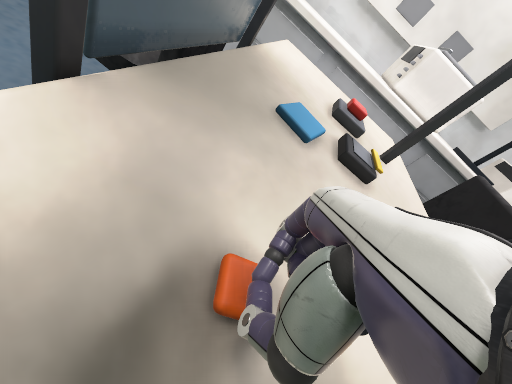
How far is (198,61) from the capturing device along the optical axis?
0.366m

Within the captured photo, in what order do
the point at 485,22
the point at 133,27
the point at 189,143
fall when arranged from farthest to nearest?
the point at 485,22, the point at 133,27, the point at 189,143

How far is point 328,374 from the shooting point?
0.592 ft

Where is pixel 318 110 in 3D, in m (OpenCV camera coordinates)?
(0.170, -0.222, 0.621)

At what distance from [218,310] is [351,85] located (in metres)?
1.764

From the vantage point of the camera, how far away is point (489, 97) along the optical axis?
2.262m

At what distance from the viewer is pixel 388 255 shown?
62 mm

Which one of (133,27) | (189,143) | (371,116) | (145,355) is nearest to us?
(145,355)

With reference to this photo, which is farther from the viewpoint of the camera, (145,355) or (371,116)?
(371,116)

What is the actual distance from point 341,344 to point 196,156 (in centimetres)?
20.3

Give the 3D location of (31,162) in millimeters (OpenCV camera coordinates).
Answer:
(-143, -19, 144)

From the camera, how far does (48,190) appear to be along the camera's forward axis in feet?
0.463

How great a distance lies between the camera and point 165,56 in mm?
738

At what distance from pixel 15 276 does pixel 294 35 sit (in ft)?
5.881

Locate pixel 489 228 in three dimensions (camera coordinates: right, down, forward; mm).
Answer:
(822, 129, 801)

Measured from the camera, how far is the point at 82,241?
136 mm

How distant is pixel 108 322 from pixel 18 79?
1480 millimetres

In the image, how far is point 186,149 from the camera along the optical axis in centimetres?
23.3

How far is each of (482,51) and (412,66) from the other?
1214 millimetres

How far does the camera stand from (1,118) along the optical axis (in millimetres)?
149

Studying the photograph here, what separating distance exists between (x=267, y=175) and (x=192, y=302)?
17.9cm

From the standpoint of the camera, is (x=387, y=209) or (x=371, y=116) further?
(x=371, y=116)
